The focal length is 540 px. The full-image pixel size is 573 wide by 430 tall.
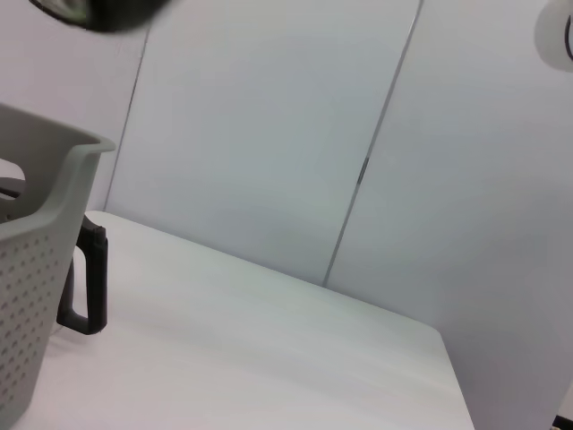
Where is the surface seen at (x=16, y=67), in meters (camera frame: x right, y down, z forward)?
(-0.318, -0.182, 0.662)

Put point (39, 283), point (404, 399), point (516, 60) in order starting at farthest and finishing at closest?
point (516, 60), point (404, 399), point (39, 283)

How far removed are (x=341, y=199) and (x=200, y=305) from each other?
30.7cm

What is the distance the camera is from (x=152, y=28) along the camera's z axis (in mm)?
848

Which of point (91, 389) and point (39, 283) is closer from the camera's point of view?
point (39, 283)

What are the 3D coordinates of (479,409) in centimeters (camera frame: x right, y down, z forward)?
(30.6, 29.5, 84.9)

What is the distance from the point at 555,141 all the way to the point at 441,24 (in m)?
0.229

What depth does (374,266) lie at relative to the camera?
2.777ft

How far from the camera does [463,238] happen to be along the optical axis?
816 millimetres

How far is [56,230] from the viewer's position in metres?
0.304

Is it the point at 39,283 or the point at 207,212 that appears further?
the point at 207,212

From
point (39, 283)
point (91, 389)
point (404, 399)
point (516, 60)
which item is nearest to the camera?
point (39, 283)

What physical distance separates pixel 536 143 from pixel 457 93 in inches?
5.15

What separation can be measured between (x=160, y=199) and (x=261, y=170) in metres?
0.175

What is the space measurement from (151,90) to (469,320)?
0.606m

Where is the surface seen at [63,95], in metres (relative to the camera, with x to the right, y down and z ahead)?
(-0.307, -0.174, 0.774)

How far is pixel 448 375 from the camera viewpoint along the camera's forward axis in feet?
2.165

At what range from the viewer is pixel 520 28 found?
76.3 cm

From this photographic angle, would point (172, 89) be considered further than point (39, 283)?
Yes

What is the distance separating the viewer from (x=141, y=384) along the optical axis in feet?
1.453

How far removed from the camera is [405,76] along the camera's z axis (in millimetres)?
797

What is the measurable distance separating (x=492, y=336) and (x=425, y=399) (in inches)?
11.95

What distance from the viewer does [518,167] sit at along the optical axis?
0.787 m
